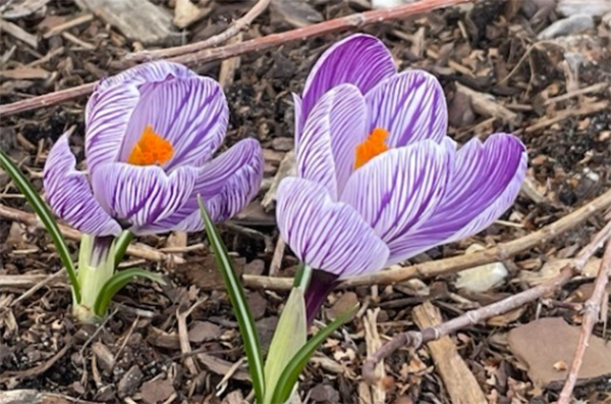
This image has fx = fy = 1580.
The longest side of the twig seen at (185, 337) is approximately 19 millimetres.
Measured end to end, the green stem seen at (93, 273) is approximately 23 millimetres.
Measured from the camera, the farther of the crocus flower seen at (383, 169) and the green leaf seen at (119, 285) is the green leaf.
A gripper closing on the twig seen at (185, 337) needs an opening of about 3 millimetres.
